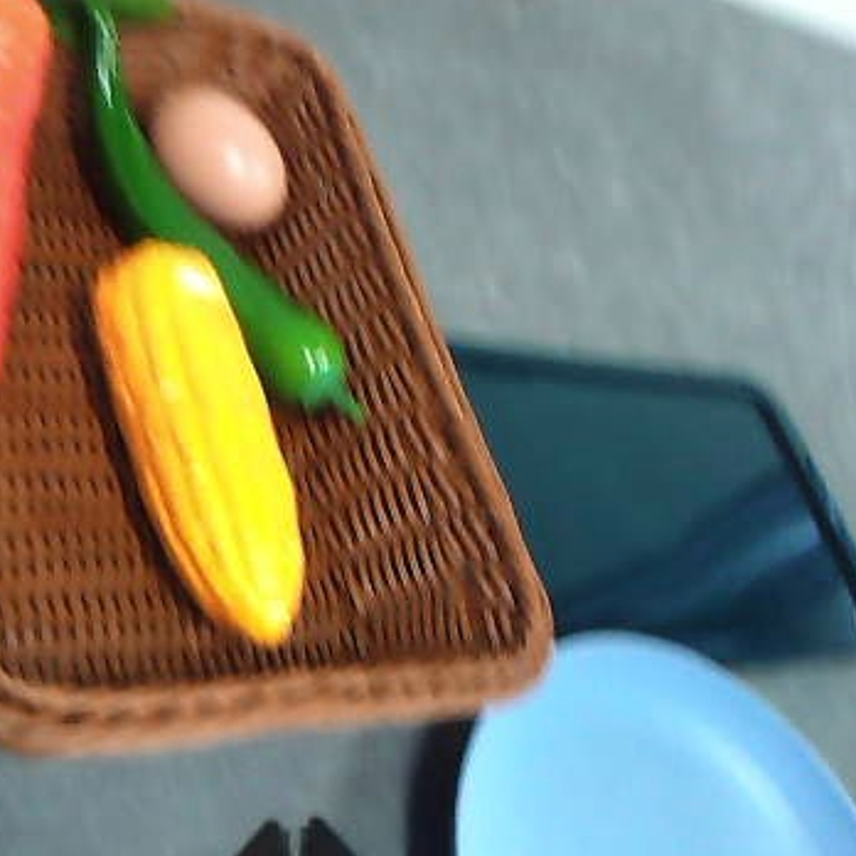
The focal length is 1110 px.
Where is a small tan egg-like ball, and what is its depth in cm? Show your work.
Pixel: (220, 156)
Edge pixels: (165, 92), (276, 217)
Span in pixels = √((276 − 165)² + (217 − 92)²) = 167 px
Real span ≈ 6.3 cm
Depth = focal length × real span / span in pixels = 1110 × 6.3 / 167 = 41.9 cm
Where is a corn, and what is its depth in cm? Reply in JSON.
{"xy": [200, 436], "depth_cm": 33.1}
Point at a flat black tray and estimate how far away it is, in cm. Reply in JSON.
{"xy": [650, 498], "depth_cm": 50.9}
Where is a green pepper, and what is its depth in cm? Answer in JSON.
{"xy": [284, 335], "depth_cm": 38.8}
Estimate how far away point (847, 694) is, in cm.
51.3
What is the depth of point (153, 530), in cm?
36.4
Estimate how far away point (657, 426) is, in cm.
54.0
